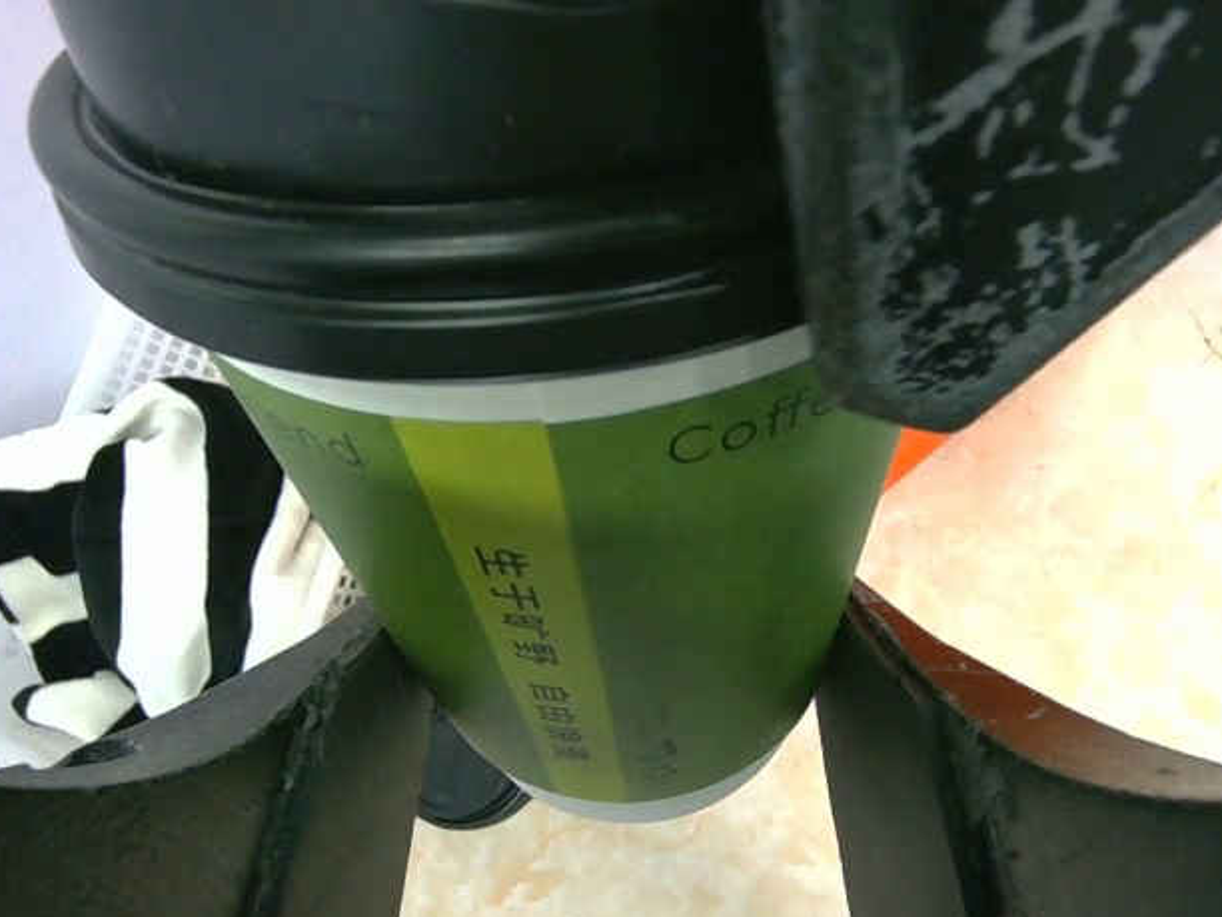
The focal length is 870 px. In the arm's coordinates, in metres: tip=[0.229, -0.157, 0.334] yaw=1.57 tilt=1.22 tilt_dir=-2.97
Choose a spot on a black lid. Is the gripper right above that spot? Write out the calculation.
Black lid: pixel (286, 98)
Spot straight below the gripper: (627, 591)
Gap right in the picture ≈ 0.029 m (measured parallel to the ground, though from here the point appears left of the landing spot)
Gap up in the picture ≈ 0.008 m
Picture right, in the arm's axes = (cos(yaw), sin(yaw)) = (cos(1.57), sin(1.57)) = (0.001, 1.000)
Picture up, in the arm's axes = (-sin(yaw), cos(yaw)) = (-1.000, 0.001)
Move = gap right · picture right + gap up · picture up = 0.029 · (0.001, 1.000) + 0.008 · (-1.000, 0.001) = (-0.008, 0.029) m
Goal = tip + move = (0.229, -0.157) + (-0.008, 0.029) = (0.221, -0.128) m
Distance to move = √((-0.008)² + 0.029²) = 0.030 m
Lined up (within 0.02 m)? 0.030 ≥ 0.02, so no
